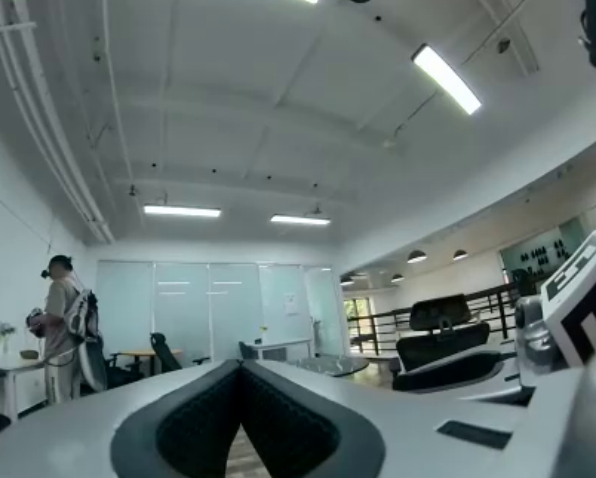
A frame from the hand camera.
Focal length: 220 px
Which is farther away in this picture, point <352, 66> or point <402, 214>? point <402, 214>
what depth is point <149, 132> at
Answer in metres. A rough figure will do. 2.5 metres
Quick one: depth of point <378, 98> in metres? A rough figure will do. 3.0 metres
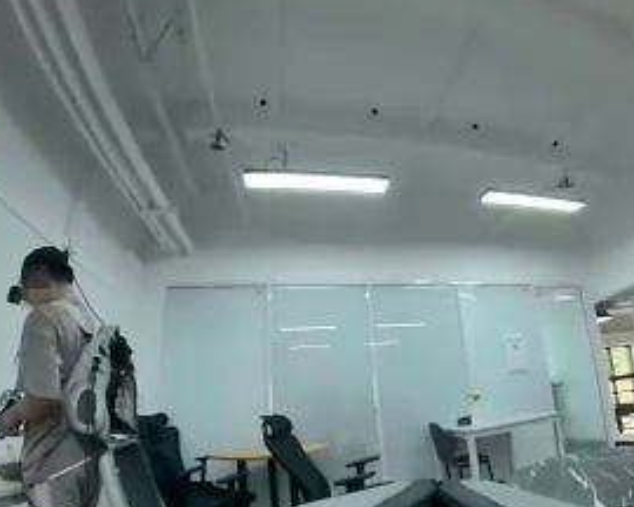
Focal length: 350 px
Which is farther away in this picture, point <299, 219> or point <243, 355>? point <299, 219>
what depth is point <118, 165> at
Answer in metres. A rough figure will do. 2.5 metres
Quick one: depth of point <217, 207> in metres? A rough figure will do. 4.2 metres
